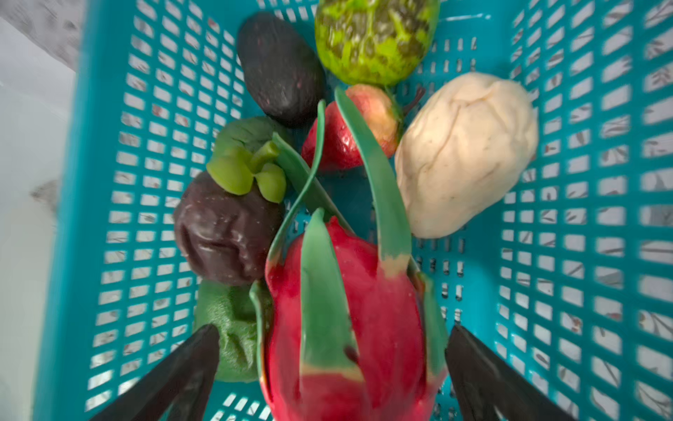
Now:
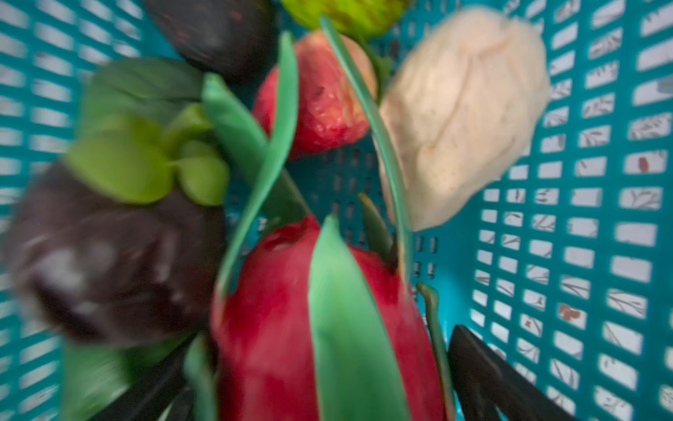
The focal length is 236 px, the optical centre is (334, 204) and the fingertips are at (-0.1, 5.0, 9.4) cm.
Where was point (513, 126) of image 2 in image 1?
[497, 152]
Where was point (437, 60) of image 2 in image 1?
[434, 106]
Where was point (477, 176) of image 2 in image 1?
[467, 191]
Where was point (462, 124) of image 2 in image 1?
[452, 150]
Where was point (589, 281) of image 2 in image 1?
[582, 288]
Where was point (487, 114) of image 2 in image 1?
[472, 143]
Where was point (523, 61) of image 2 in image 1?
[504, 106]
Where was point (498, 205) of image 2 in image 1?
[514, 225]
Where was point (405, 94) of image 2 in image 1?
[414, 129]
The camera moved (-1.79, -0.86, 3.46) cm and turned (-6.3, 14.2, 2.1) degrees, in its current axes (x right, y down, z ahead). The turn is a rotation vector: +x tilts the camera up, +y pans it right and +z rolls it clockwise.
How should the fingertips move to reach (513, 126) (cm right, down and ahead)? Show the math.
Match in image 1: (497, 152)
Lens distortion: small
Corrected for the turn = (497, 152) rotated by (6.3, -14.2, -2.1) degrees = (423, 128)
Shift in x = 423 - 513 = -90 px
Pixels from centre = 423 - 334 = 89 px
Depth = (focal length * move right - pixels from centre * move ahead) / shift = (236 * (-1.79) - 89 * 3.46) / (-90) = (-422.44 - 307.94) / (-90) = -730.38 / (-90) = 8.1 cm
Right of the camera ~ 6.2 cm
Down from the camera ~ -2.5 cm
From the fingertips = (right, down, depth) - fingertips = (6.2, -2.5, 8.1) - (-0.1, 5.0, 9.4) = (6.3, -7.5, -1.3) cm
Would closing now pinch that exact spot? no
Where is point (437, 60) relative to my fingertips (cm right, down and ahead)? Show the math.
Match in image 1: (434, 106)
Lens distortion: small
Corrected for the turn = (434, 106) rotated by (6.3, -14.2, -2.1) degrees = (370, 80)
Shift in x = 370 - 437 = -67 px
Pixels from centre = 370 - 334 = 36 px
Depth = (focal length * move right - pixels from centre * move ahead) / shift = (236 * (-1.79) - 36 * 3.46) / (-67) = (-422.44 - 124.56) / (-67) = -547 / (-67) = 8.2 cm
Right of the camera ~ 3.6 cm
Down from the camera ~ -4.7 cm
From the fingertips = (right, down, depth) - fingertips = (3.6, -4.7, 8.2) - (-0.1, 5.0, 9.4) = (3.7, -9.7, -1.2) cm
Would closing now pinch that exact spot? no
